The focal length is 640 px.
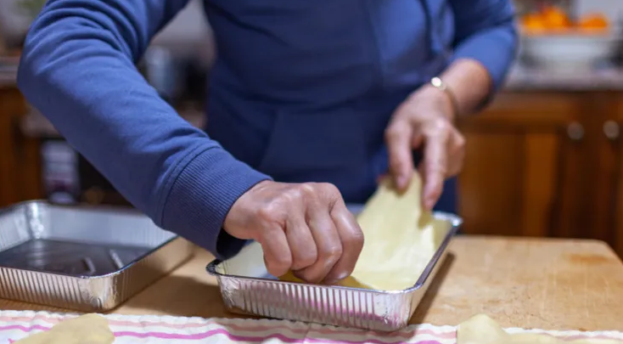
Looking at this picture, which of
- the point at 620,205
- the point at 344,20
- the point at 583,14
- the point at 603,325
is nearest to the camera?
the point at 603,325

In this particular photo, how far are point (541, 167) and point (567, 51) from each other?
0.37m

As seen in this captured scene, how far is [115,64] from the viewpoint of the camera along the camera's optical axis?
65 centimetres

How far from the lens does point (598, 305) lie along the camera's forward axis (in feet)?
2.14

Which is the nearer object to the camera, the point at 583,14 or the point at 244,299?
the point at 244,299

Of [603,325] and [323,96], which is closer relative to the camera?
[603,325]

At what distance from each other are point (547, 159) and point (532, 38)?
393 mm

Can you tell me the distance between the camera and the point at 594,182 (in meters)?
1.72

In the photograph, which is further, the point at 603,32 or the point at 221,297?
the point at 603,32

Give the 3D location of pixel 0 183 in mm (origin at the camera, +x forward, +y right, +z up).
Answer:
(1935, -926, -33)

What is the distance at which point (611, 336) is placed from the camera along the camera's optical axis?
58 cm

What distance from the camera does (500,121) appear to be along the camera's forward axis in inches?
67.4

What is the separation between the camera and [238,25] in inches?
32.6

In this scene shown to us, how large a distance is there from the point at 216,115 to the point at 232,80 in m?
0.07

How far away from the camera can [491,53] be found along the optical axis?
1006 mm

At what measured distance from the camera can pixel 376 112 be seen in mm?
902

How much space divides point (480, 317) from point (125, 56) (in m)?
0.44

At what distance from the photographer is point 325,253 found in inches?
22.1

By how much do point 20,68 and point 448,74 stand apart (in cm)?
58

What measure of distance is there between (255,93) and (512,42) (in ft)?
1.51

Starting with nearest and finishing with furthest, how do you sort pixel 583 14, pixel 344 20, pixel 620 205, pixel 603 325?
pixel 603 325
pixel 344 20
pixel 620 205
pixel 583 14

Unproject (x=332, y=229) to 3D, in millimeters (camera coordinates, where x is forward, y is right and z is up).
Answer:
(564, 18, -51)

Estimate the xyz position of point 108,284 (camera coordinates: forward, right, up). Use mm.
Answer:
(647, -203, -112)
